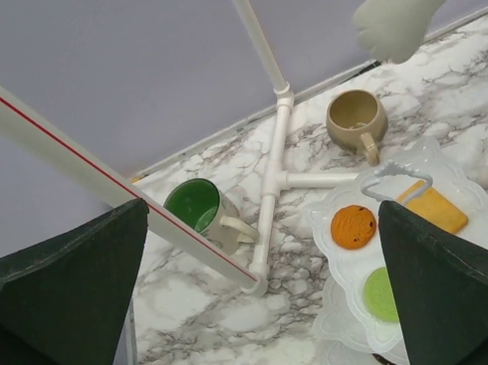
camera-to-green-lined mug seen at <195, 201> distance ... 25.8 inches
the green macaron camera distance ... 12.6 inches
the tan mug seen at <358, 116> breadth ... 3.8 inches
